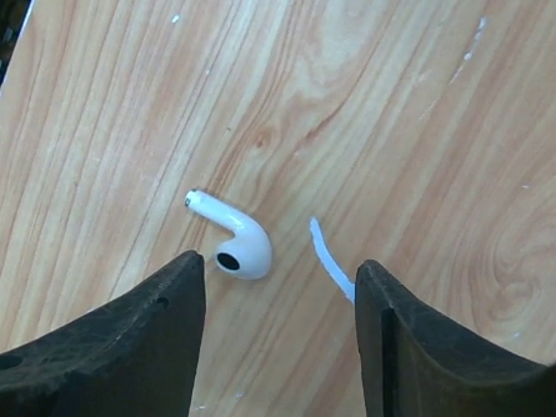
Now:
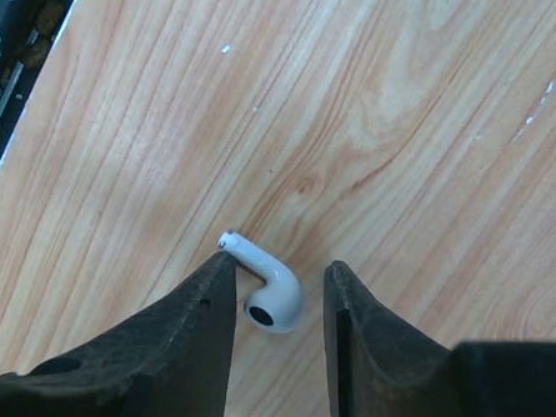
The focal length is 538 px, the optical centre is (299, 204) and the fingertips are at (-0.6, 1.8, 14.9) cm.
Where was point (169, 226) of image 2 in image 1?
[140, 190]
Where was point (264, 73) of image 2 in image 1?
[212, 37]
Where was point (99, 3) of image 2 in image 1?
out of view
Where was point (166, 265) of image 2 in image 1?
[142, 228]
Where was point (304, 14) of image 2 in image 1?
out of view
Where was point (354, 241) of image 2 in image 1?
[315, 189]
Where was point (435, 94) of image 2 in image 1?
[373, 40]
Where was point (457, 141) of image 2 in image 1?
[401, 83]
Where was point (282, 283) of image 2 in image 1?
[249, 234]
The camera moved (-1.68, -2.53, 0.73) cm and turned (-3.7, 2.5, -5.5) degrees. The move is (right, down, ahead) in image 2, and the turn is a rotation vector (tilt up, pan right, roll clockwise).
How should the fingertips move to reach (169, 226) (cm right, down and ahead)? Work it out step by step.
In image 1: (140, 190)
Lens distortion: small
Without the rotation = (140, 190) rotated by (3.7, -2.5, 5.5) degrees = (117, 138)
Parallax in y = 138 - 226 = -88 px
Pixels from centre = 138 - 204 = -66 px
Depth = (focal length * move down - pixels from centre * move ahead) / parallax = (538 * (-2.53) - (-66) * 0.73) / (-88) = (-1361.14 - (-48.18)) / (-88) = -1312.96 / (-88) = 14.9 cm
Right of the camera = (x - centre x) * depth / focal length = (169 - 299) * 14.9 / 538 = -3.6 cm
Down from the camera = (y - centre y) * depth / focal length = (226 - 204) * 14.9 / 538 = 0.6 cm
From the fingertips = (right, down, depth) - fingertips = (-3.6, 0.6, 14.9) - (-0.6, 1.8, 14.9) = (-3.0, -1.2, 0.0) cm
If I closed now, would that point be between the fingertips? maybe
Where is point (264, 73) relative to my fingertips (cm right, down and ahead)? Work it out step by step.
In image 1: (212, 37)
Lens distortion: small
Without the rotation = (212, 37) rotated by (3.7, -2.5, 5.5) degrees = (204, -12)
Parallax in y = -12 - 73 = -85 px
Pixels from centre = -12 - 204 = -216 px
Depth = (focal length * move down - pixels from centre * move ahead) / parallax = (538 * (-2.53) - (-216) * 0.73) / (-85) = (-1361.14 - (-157.68)) / (-85) = -1203.46 / (-85) = 14.2 cm
Right of the camera = (x - centre x) * depth / focal length = (264 - 299) * 14.2 / 538 = -0.9 cm
Down from the camera = (y - centre y) * depth / focal length = (73 - 204) * 14.2 / 538 = -3.5 cm
From the fingertips = (right, down, depth) - fingertips = (-0.9, -3.5, 14.2) - (-0.6, 1.8, 14.9) = (-0.3, -5.3, -0.7) cm
If I closed now, would that point be between the fingertips? no
